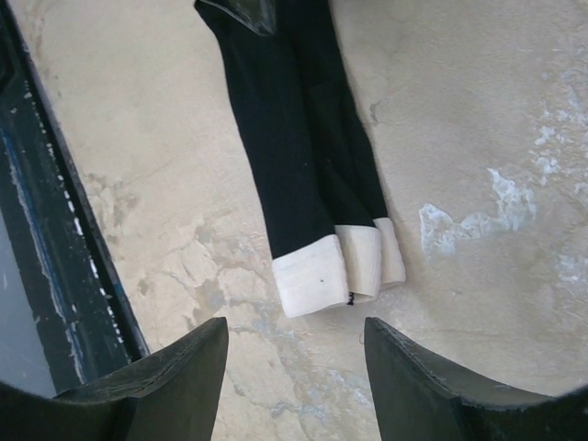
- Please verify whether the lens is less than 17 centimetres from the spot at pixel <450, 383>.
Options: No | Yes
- Yes
